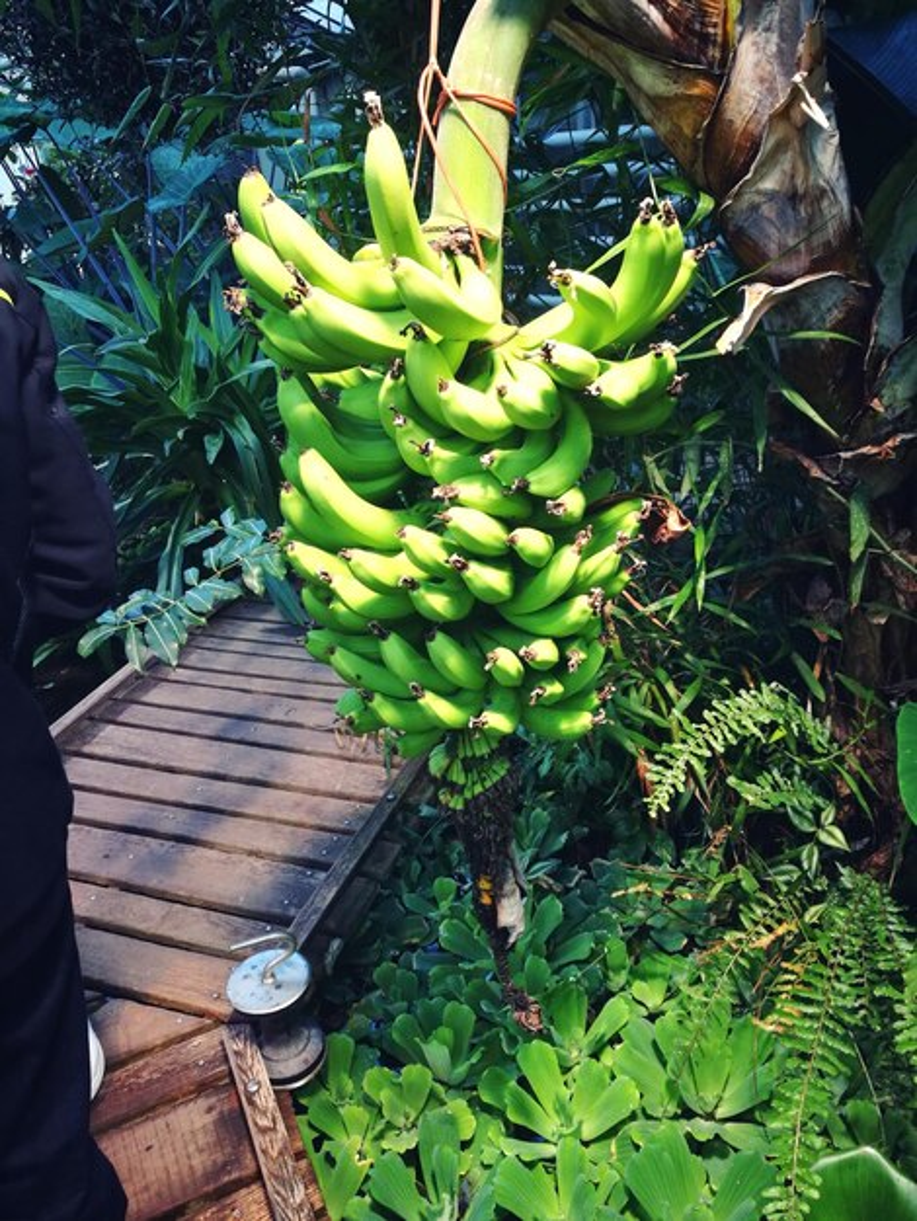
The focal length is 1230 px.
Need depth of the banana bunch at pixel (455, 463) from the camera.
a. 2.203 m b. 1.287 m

b. 1.287 m

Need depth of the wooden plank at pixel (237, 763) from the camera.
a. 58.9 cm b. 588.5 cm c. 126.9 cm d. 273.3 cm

d. 273.3 cm

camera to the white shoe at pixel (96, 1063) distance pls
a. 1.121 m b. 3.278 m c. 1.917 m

c. 1.917 m

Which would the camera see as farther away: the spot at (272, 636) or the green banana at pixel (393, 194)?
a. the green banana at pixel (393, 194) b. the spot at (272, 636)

b. the spot at (272, 636)

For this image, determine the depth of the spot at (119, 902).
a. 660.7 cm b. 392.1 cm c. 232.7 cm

c. 232.7 cm

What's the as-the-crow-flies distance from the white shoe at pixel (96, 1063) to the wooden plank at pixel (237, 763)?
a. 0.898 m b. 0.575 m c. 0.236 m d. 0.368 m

a. 0.898 m

